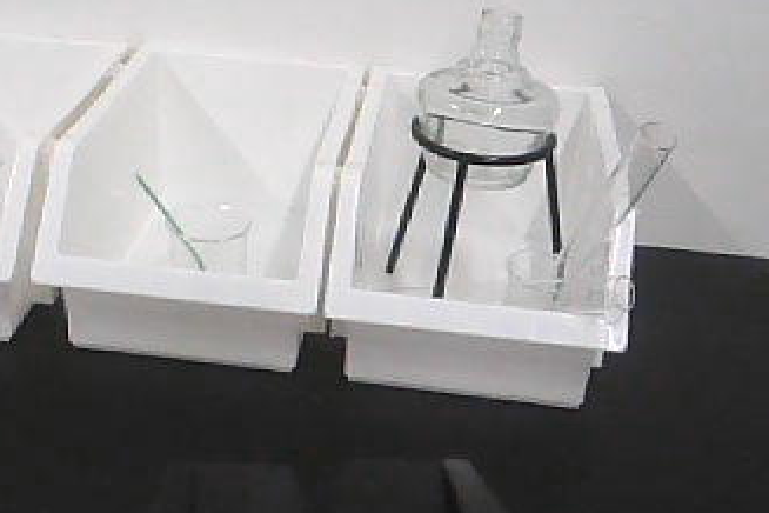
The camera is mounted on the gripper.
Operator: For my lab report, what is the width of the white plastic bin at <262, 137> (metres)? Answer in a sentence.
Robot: The physical width of the white plastic bin at <262, 137> comes out to 0.150 meters.
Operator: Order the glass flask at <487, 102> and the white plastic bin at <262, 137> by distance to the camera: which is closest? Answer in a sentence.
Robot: Of the white plastic bin at <262, 137> and the glass flask at <487, 102>, the one nearer the lens is the glass flask.
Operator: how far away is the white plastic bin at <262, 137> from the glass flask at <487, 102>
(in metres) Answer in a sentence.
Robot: Measured in 3D, the distance from the glass flask at <487, 102> to the white plastic bin at <262, 137> is 0.215 meters.
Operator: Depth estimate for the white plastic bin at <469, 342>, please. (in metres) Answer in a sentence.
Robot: The distance between the lens and the white plastic bin at <469, 342> is 0.600 meters.
